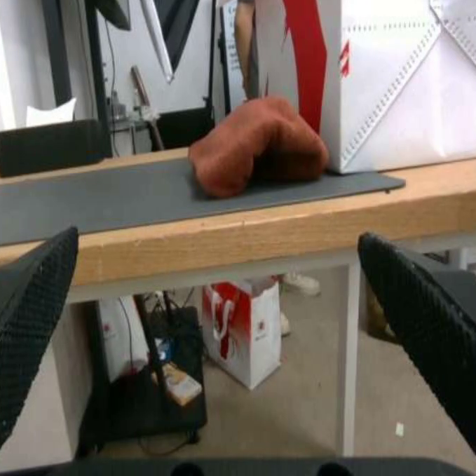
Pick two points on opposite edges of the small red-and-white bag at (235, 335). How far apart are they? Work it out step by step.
Actual size ≈ 33.8 cm
Edges: (203, 338), (281, 331)
Size in pixels = √((281 - 203)² + (338 - 331)²) = 78 px
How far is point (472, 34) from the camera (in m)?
0.321
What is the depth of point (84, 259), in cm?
24.4
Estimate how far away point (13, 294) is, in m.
0.083
